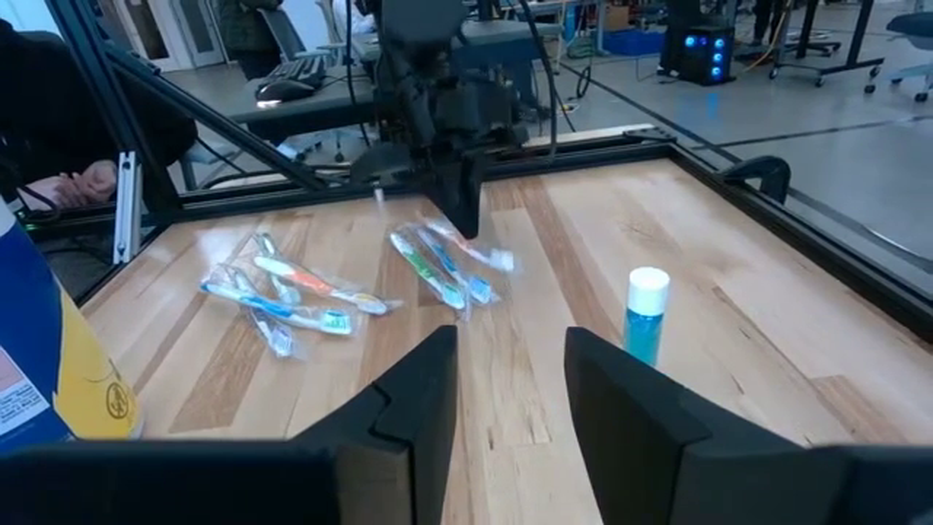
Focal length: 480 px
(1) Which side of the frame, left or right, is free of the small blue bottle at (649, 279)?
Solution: Left
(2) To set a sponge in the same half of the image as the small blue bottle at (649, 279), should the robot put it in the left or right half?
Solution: Right
